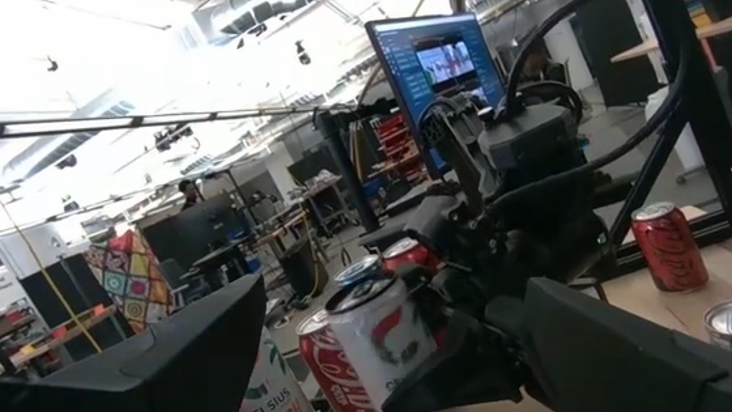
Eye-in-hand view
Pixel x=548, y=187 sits 28.7 cm from the camera.
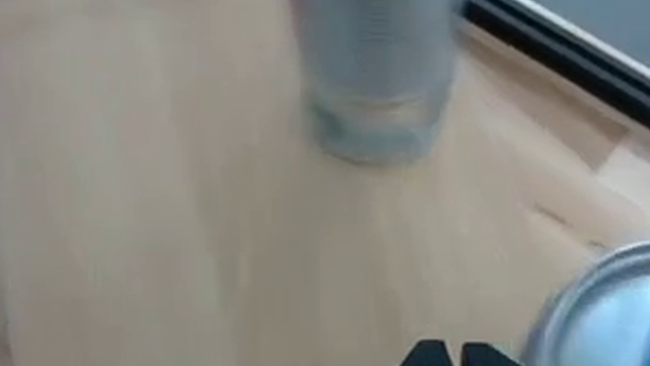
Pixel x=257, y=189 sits 28.5 cm from the camera.
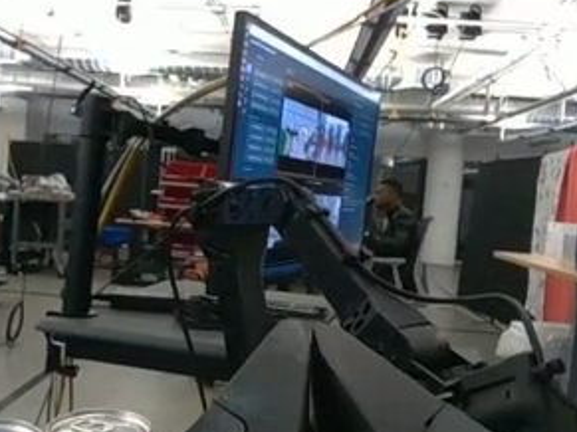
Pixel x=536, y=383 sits 45.9 cm from the camera.
